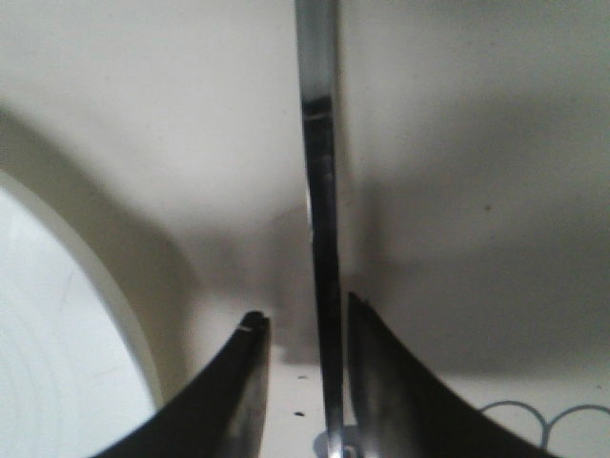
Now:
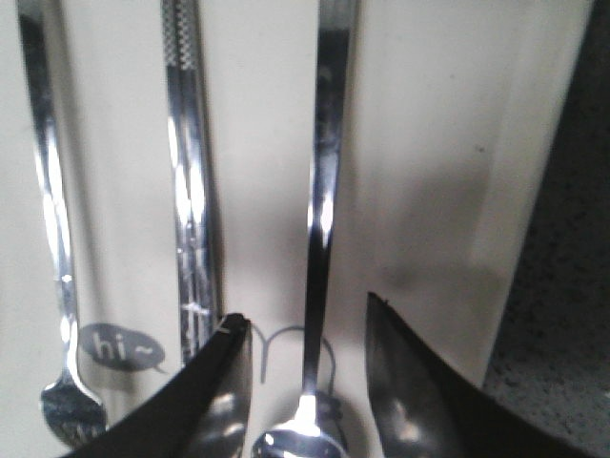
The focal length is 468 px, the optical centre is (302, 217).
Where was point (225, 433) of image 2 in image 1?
on the gripper
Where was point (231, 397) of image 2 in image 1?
on the gripper
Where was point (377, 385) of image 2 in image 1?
on the gripper
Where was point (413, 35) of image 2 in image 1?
out of view
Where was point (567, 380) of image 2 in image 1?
out of view
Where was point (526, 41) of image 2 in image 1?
out of view
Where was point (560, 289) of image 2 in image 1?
out of view
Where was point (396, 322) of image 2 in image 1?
on the gripper
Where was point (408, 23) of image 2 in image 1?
out of view
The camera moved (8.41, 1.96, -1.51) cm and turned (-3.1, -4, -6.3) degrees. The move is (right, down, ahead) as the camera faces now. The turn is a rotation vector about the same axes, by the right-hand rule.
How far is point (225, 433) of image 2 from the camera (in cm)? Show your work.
In image 1: it moves with the camera, so can't triangulate
Estimated depth ≈ 8.4 cm
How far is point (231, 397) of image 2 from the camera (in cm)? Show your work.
In image 1: it moves with the camera, so can't triangulate
Estimated depth ≈ 8.9 cm
